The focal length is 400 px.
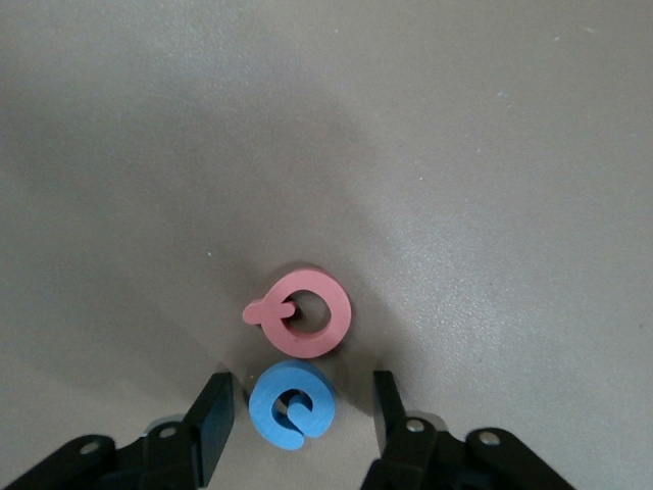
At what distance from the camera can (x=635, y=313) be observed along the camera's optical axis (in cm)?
15.3

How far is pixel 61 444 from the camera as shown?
15.4 centimetres

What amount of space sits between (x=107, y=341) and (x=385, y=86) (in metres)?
0.14

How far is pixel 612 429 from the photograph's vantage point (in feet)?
0.52

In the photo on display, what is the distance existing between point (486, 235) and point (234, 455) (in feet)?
0.43

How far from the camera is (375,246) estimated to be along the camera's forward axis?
5.83 inches

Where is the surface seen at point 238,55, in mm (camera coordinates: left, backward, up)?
(32, -140, 68)

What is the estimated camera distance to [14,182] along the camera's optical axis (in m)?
0.14

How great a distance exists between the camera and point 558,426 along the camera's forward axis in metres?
0.16

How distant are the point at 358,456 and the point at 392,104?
0.450ft

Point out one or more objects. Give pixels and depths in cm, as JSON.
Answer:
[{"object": "blue letter", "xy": [294, 405], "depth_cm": 14.7}, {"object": "pink letter", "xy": [303, 313], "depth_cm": 15.0}]

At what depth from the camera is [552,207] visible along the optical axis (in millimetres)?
148

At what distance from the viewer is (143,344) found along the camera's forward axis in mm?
151

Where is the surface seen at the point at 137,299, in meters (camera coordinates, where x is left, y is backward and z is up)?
(0.073, -0.149, -0.020)

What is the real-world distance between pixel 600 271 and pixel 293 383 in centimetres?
12.5
